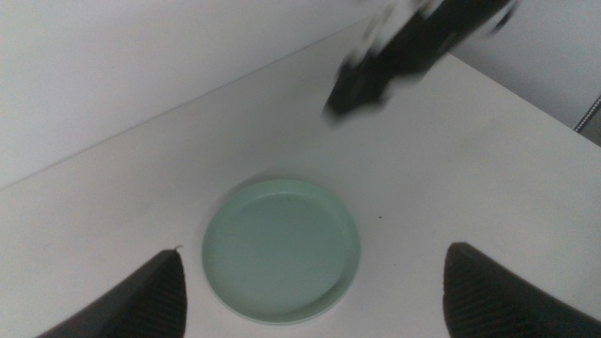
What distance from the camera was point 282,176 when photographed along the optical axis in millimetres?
628

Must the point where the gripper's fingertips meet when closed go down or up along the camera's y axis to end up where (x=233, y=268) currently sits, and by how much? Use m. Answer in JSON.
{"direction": "down", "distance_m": 0.090}

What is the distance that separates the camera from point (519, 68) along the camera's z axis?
86.5 cm

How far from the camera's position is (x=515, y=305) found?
8.4 cm

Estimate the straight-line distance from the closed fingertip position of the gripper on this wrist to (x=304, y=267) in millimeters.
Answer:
414

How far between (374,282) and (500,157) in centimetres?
29.8

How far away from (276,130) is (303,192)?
0.142 metres

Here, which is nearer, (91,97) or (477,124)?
(91,97)

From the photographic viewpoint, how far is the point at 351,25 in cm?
88.7

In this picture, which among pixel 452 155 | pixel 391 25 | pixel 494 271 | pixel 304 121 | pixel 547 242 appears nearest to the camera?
pixel 494 271

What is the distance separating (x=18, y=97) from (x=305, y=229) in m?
0.390

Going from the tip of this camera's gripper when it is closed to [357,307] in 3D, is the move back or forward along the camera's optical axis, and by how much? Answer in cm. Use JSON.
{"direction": "forward", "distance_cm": 37.6}

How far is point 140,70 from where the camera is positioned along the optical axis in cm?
61.5

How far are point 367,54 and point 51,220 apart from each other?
0.461m

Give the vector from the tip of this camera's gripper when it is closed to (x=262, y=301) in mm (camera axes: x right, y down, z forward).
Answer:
(-47, 122, 373)

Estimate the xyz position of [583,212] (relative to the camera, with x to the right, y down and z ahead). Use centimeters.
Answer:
(39.3, 6.0, 59.1)

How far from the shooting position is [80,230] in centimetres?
55.4

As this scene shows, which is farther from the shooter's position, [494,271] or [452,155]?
[452,155]

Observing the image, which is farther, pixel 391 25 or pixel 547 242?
pixel 547 242

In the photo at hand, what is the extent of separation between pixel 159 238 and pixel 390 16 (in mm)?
386

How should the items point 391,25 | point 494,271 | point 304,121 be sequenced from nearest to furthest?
point 494,271 < point 391,25 < point 304,121

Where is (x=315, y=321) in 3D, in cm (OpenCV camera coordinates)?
(1.7, 17.2, 48.2)

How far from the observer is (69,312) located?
0.483m

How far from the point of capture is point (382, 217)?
57.8 centimetres

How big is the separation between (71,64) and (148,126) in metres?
0.166

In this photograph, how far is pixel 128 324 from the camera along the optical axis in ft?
0.279

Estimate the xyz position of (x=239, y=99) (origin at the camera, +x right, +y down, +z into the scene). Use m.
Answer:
(-0.104, -0.120, 0.738)
